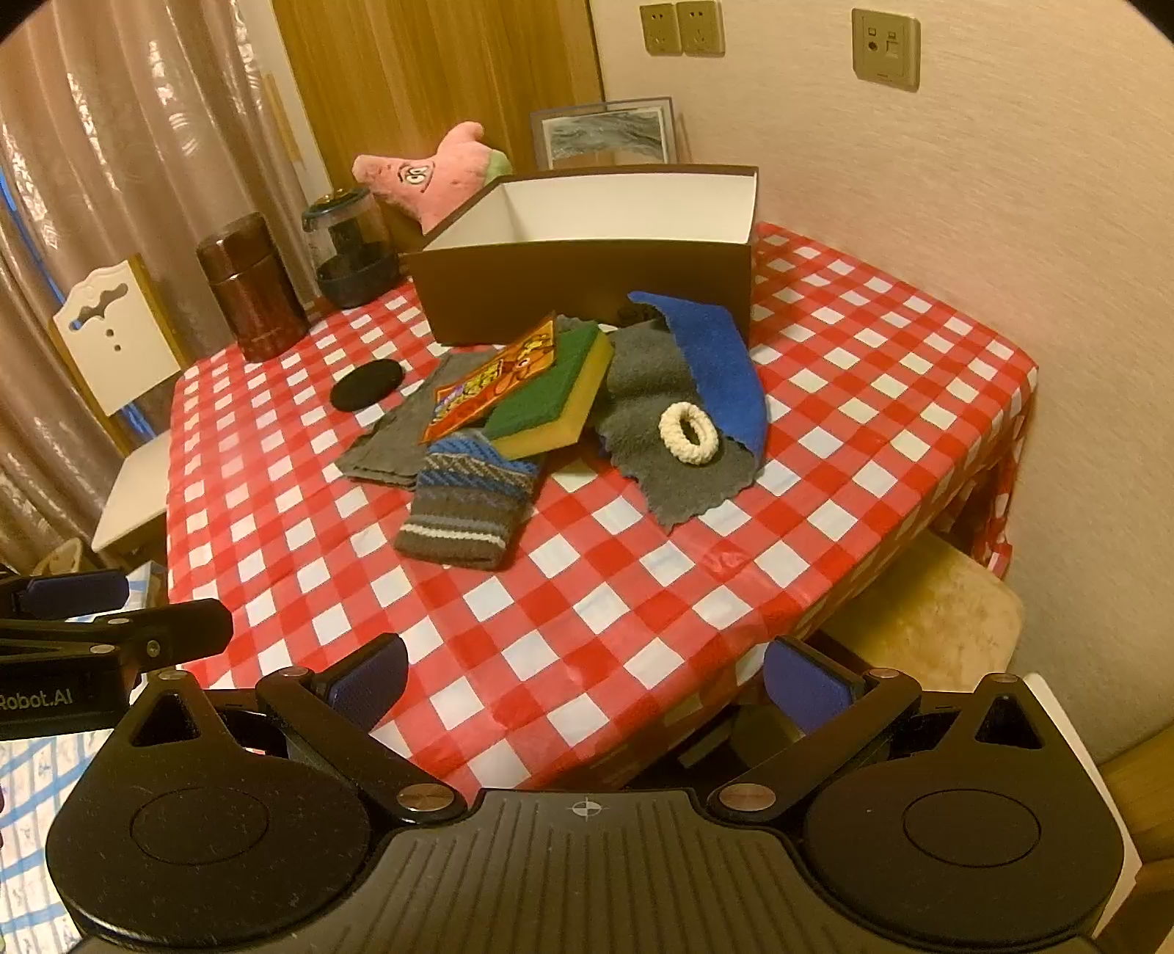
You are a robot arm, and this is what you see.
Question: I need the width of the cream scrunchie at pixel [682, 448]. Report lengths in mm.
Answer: 50mm

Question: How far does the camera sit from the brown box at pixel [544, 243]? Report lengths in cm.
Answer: 44.3cm

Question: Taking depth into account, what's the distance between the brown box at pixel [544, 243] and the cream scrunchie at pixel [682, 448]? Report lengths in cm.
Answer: 22.3cm

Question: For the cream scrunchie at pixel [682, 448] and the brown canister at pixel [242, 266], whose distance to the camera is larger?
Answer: the brown canister

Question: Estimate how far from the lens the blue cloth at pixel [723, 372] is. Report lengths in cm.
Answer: 42.1cm

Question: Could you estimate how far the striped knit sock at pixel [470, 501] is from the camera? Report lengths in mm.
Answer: 388mm

